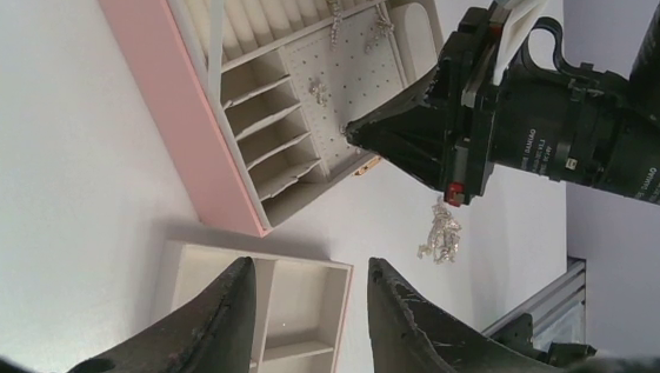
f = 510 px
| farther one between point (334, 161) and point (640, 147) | point (334, 161) |
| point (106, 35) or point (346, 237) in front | point (106, 35) |
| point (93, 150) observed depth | 321 mm |
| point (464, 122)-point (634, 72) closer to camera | point (634, 72) |
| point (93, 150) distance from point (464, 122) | 230 mm |
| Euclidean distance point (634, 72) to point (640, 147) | 38 mm |
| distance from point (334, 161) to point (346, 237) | 135 mm |
